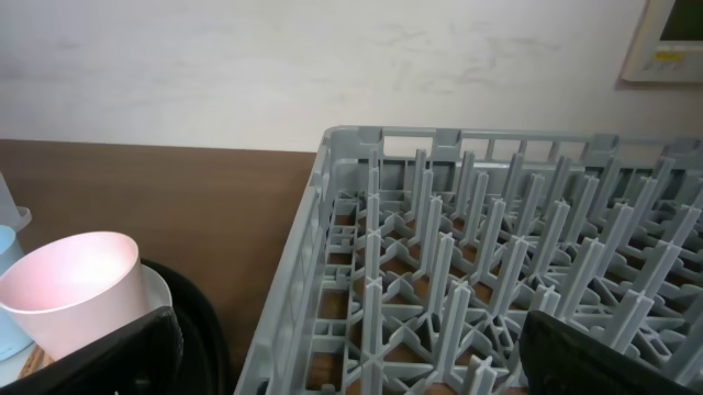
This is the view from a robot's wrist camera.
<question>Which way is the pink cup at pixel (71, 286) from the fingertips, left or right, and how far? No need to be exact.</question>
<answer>left by 0.20 m</answer>
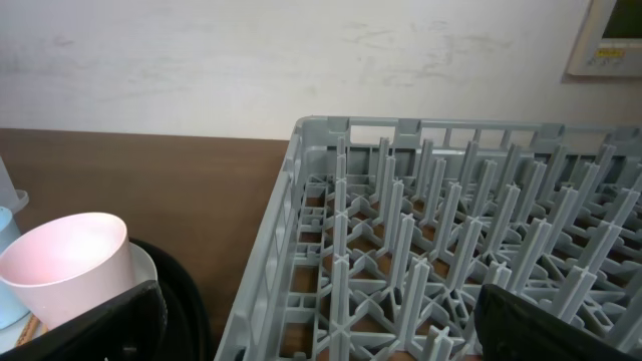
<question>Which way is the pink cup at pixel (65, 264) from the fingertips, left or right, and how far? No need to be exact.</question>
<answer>left by 0.20 m</answer>
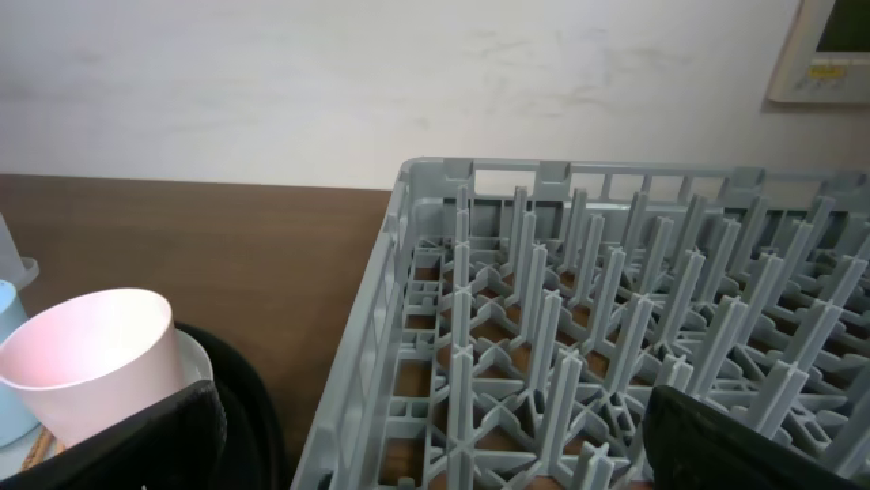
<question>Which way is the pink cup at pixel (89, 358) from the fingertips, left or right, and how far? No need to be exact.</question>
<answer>left by 0.20 m</answer>
